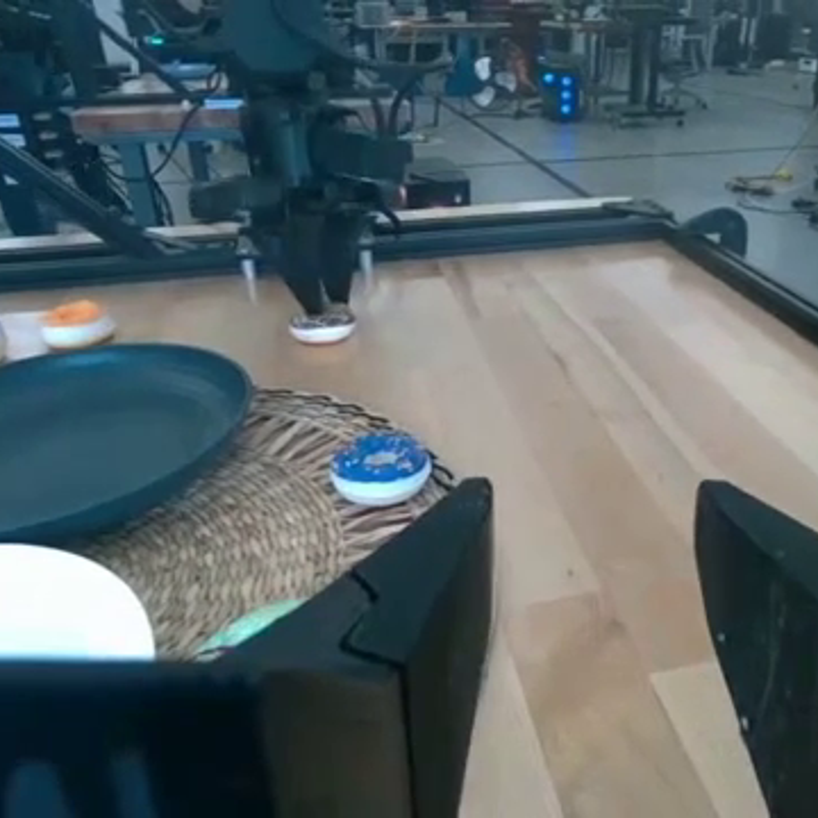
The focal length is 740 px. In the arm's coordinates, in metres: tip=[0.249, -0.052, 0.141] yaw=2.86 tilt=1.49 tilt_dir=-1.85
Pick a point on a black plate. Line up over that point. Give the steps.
Black plate: at (32, 455)
Where the gripper would land: below the picture
Error right in the picture ~ -0.269 m
Error up in the picture ~ 0.250 m
Picture right, in the arm's axes = (cos(yaw), sin(yaw)) = (cos(2.86), sin(2.86)) = (-0.961, 0.278)
Picture up, in the arm's axes = (-sin(yaw), cos(yaw)) = (-0.278, -0.961)
Move = error right * picture right + error up * picture up = -0.269 * (-0.961, 0.278) + 0.250 * (-0.278, -0.961) = (0.189, -0.315) m
New position = tip + move = (0.249, -0.052) + (0.189, -0.315) = (0.438, -0.367) m
Length of the move = sqrt(0.189**2 + (-0.315)**2) = 0.367 m
Lined up already (within 0.02 m)? 0.367 >= 0.02, so no
